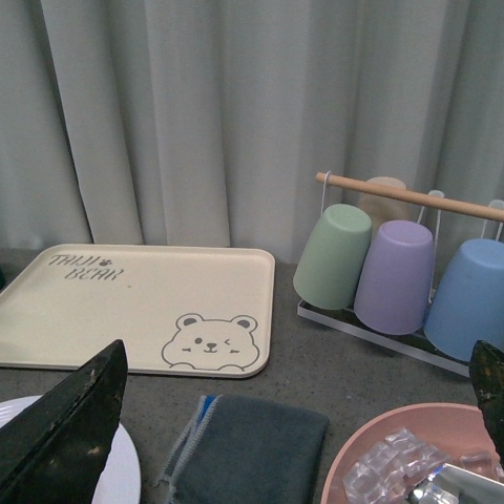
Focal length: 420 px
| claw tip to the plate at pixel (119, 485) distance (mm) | 321 |
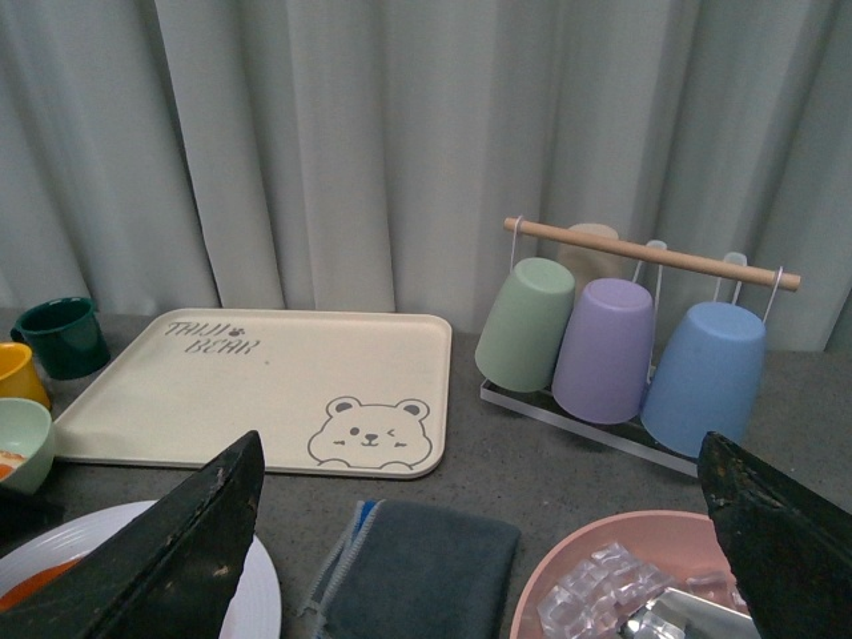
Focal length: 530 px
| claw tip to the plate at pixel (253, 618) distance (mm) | 319 |
